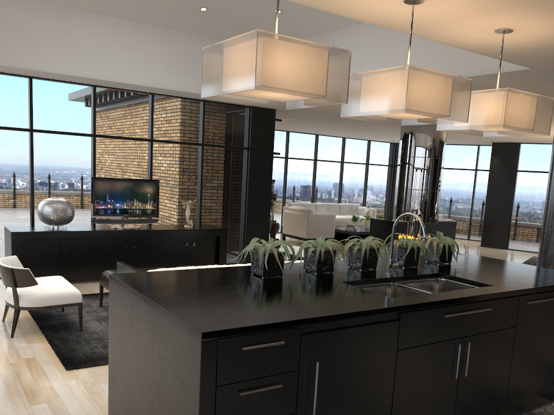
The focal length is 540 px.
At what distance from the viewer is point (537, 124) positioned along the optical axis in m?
3.67

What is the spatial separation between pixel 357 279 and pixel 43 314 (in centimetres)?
398

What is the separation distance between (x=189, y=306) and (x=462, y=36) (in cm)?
293

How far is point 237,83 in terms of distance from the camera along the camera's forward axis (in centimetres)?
257

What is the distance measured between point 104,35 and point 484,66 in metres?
4.80

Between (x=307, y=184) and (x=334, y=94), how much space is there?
12.5 m

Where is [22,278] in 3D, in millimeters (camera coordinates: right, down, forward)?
(-2339, 658, 4964)

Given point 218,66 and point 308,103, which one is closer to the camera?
point 218,66

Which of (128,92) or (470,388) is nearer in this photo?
(470,388)

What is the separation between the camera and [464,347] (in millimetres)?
2932

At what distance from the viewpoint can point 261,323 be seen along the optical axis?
7.16ft

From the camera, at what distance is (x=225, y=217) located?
30.5ft

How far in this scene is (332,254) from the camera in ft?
10.8

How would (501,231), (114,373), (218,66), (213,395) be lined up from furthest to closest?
1. (501,231)
2. (114,373)
3. (218,66)
4. (213,395)

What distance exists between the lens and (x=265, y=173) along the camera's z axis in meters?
9.55

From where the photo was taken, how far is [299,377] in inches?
90.6

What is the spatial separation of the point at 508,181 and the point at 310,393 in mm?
12884

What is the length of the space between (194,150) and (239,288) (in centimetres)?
634

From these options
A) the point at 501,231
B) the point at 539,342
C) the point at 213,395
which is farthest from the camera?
the point at 501,231

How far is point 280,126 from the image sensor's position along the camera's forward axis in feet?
43.3

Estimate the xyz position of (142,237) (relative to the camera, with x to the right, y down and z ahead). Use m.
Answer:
(-1.91, 0.43, 7.70)

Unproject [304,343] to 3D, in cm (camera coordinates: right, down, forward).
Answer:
(12, 59, 230)
